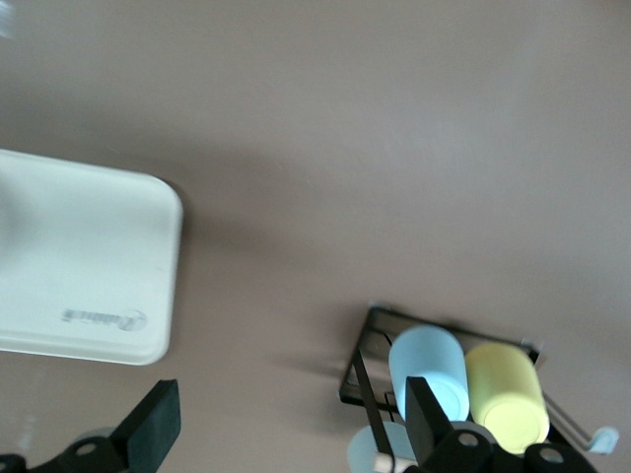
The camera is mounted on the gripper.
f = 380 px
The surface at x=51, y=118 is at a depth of 376 mm.
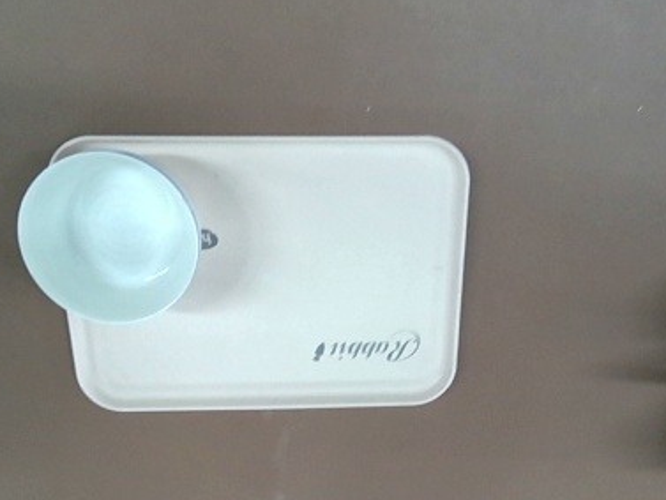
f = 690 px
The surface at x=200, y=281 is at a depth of 535 mm.
